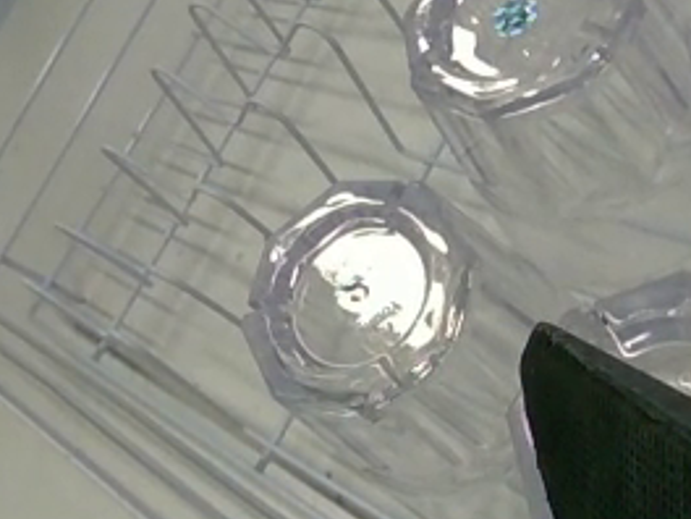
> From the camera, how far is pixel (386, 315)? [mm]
Estimated at 258 millimeters.
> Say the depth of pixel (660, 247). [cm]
Estimated at 34.1 centimeters.
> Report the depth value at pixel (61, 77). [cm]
Maybe 59.1 centimeters.
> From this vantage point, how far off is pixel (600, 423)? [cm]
That's 12.6 centimeters.
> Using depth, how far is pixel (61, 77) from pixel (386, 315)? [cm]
Estimated: 39.7 centimeters.
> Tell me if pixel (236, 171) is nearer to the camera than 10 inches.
no
